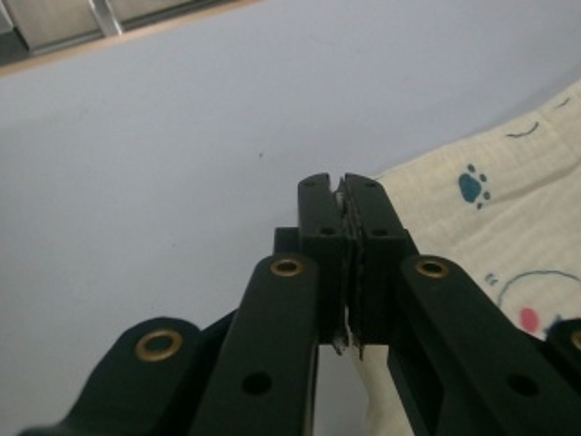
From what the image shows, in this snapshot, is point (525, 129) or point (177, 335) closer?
point (177, 335)

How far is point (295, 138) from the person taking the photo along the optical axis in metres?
0.20

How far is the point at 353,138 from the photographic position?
0.20 meters

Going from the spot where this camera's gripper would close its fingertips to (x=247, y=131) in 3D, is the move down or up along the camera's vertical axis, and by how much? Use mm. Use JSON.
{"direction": "up", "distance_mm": 46}

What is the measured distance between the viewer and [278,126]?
0.21 meters

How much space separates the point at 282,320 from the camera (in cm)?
6.4

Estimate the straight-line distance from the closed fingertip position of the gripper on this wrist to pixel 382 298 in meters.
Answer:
0.03

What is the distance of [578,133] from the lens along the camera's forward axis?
0.599 ft

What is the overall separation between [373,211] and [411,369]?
1.48 inches

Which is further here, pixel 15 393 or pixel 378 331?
pixel 15 393

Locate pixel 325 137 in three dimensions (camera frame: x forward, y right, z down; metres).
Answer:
(0.202, 0.018, -0.041)

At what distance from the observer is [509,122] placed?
18.7cm

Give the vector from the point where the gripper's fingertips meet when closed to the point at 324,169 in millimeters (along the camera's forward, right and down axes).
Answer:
(78, 1, -25)

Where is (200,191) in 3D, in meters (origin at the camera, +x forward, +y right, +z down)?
(0.183, -0.041, -0.012)

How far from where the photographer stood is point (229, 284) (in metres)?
0.16

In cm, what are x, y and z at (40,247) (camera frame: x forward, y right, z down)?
(16.8, -10.3, 1.2)

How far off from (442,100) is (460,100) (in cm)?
1.0

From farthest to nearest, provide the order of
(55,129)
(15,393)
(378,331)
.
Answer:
(55,129) → (15,393) → (378,331)

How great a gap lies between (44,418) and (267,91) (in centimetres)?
17.7

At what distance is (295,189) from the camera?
0.18 metres

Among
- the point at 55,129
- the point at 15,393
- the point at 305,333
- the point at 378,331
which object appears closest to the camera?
the point at 305,333

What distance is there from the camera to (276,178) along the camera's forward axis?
7.36 inches

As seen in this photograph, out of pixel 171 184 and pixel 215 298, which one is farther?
pixel 171 184

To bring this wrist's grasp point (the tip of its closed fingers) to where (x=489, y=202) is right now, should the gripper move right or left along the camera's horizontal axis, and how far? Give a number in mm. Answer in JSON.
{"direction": "right", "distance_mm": 71}

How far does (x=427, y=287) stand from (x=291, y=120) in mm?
154

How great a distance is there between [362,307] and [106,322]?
0.11 m

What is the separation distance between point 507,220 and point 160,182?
0.16m
